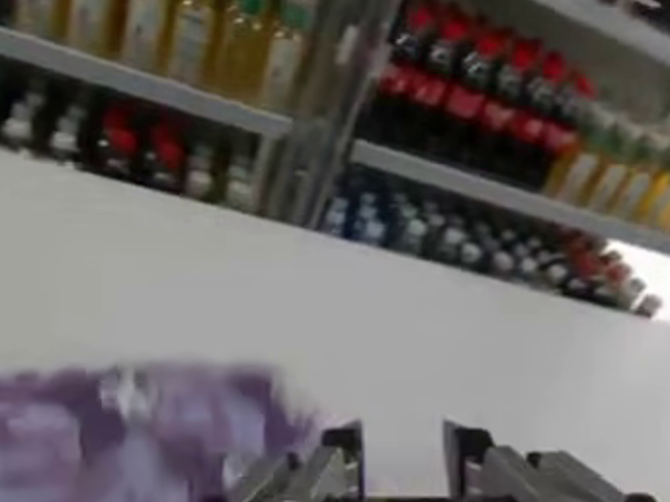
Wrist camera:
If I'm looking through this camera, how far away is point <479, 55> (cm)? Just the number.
112.9
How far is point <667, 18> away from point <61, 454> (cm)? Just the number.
126.9
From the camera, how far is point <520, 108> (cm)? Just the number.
117.7
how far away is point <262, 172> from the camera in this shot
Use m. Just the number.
1.321
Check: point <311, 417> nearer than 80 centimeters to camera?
Yep.
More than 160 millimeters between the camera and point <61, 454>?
Yep.
